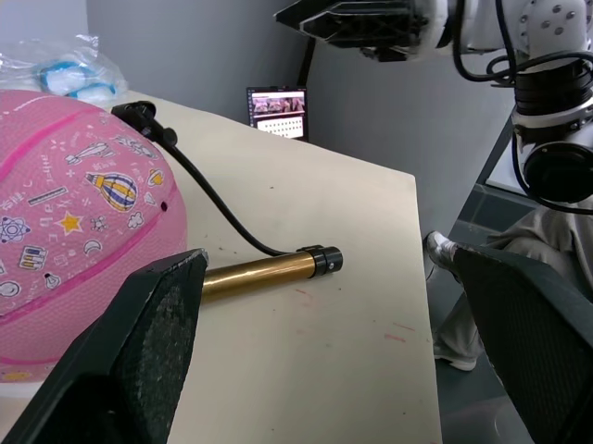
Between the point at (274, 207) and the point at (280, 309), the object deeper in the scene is the point at (274, 207).
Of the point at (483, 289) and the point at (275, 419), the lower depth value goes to the point at (483, 289).
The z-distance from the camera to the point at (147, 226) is 19.7 centimeters.
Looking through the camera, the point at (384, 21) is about 25.4 centimeters away.
